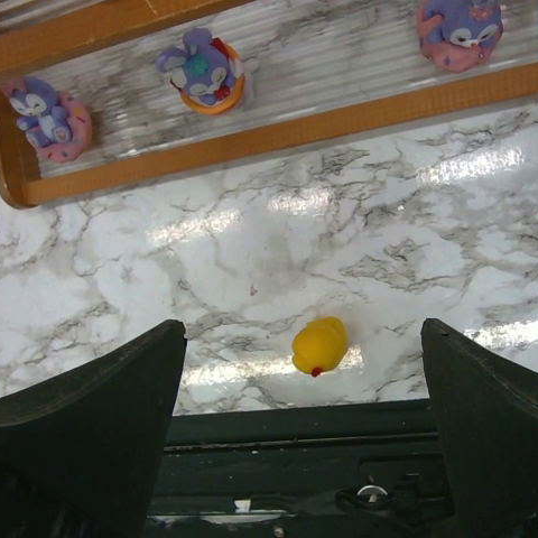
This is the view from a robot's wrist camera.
> Along the approach axis only, how far from the fingertips to the pink toy at <458, 33>? Give it in metres. Leave out the unit.
0.209
> fingertips—the yellow duck-like toy at <319, 346> distance? Give it in metres. Leave out the unit.
0.183
> hmm, the pink toy at <458, 33>... left of my hand or right?
right
